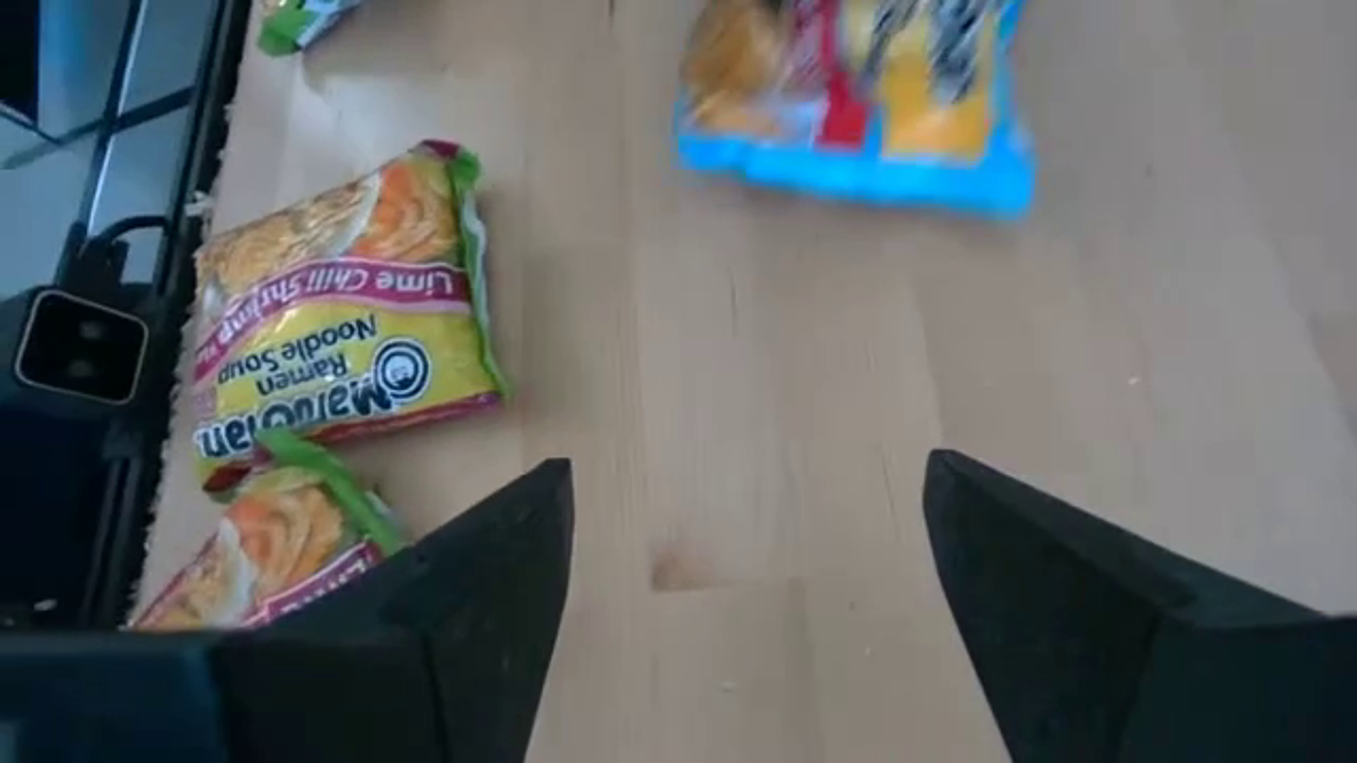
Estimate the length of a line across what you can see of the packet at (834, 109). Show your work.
Physical span ≈ 10.8 cm
Edge pixels: (677, 109), (1012, 109)
Span in the image = 1012 − 677 = 335 px
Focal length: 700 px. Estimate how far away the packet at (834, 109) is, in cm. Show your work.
Depth = focal length × physical span ÷ span in the image = 700 × 10.8 ÷ 335 = 22.6 cm
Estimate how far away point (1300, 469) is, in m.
0.17
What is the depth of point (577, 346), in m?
0.25
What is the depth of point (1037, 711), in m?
0.08
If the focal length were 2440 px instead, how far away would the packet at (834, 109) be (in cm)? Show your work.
Depth = focal length × physical span ÷ span in the image = 2440 × 10.8 ÷ 335 = 78.7 cm
